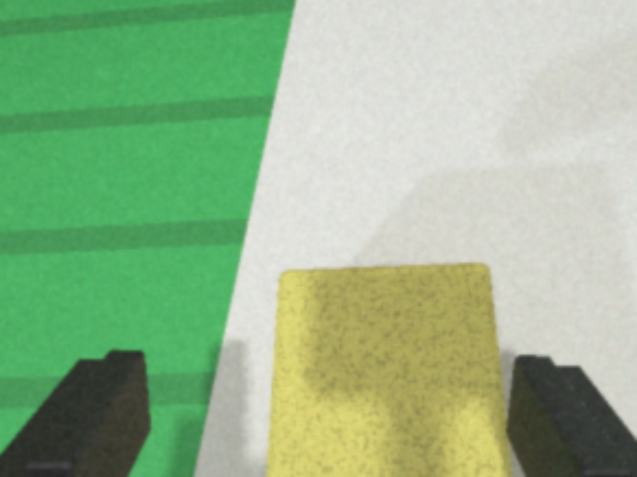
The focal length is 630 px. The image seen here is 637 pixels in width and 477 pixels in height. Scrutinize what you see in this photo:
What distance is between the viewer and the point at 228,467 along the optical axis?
18.5cm

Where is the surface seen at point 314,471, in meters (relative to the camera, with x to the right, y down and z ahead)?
(-0.001, 0.055, 0.147)

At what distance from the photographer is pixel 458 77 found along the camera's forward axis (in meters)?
0.243

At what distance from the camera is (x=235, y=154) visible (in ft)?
0.794

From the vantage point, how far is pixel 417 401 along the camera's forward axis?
151mm

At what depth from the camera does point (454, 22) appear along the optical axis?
0.256 metres

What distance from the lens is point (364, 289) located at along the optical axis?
6.57 inches

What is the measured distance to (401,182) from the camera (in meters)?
0.224

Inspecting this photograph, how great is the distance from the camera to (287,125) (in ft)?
0.797
